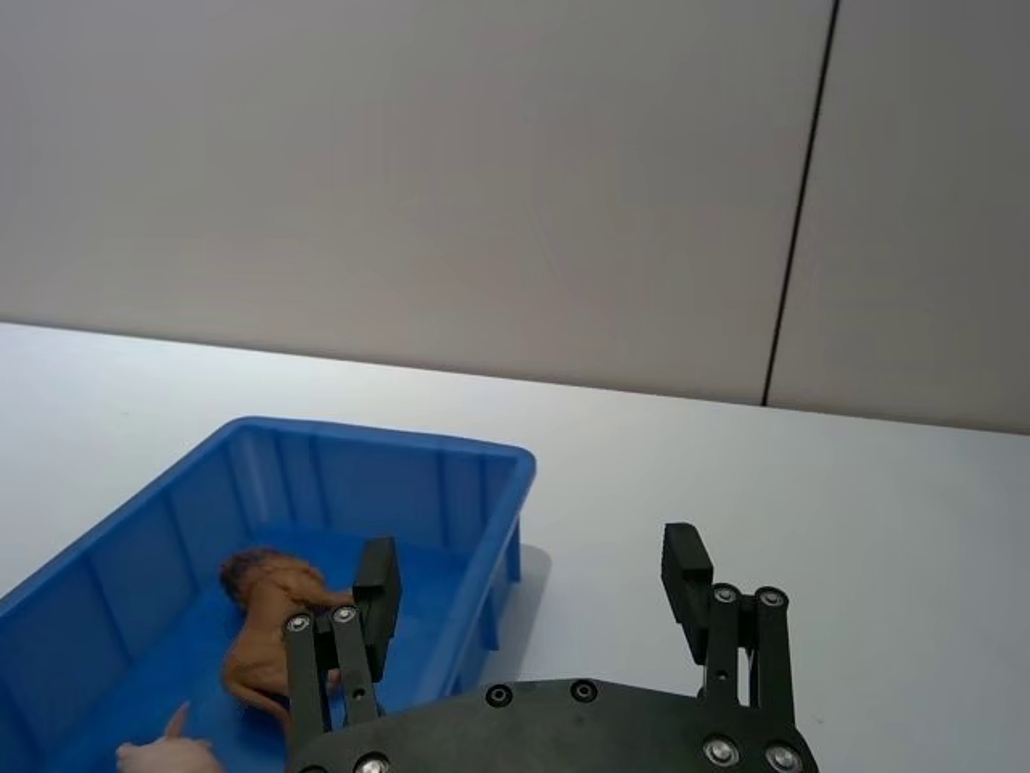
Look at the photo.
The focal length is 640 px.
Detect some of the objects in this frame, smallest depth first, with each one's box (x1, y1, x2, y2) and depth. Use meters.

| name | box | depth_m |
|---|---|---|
| blue plastic bin | [0, 419, 534, 773] | 0.286 |
| brown lion figurine | [220, 548, 354, 734] | 0.292 |

